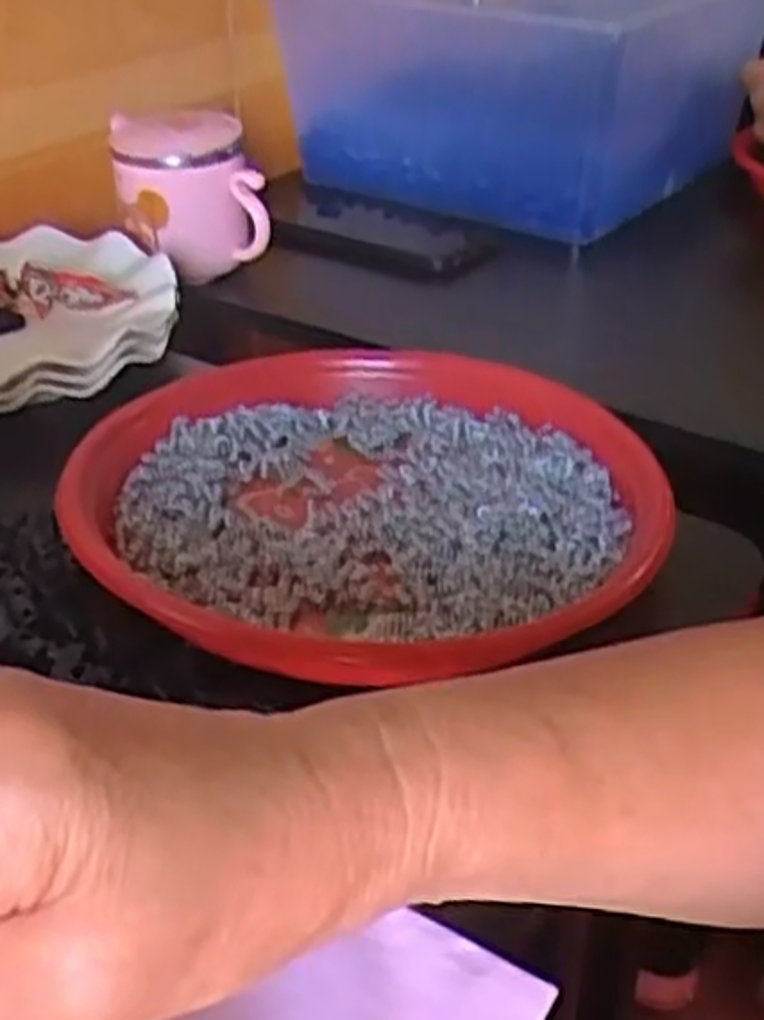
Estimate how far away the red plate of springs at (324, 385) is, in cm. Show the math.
Edge pixels: (55, 516), (675, 516)
Real size ≈ 25.3 cm
Size in the image = 675 - 55 = 620 px
Focal length ≈ 1170 px
Distance = focal length · real size / size in the image = 1170 · 25.3 / 620 = 47.7 cm
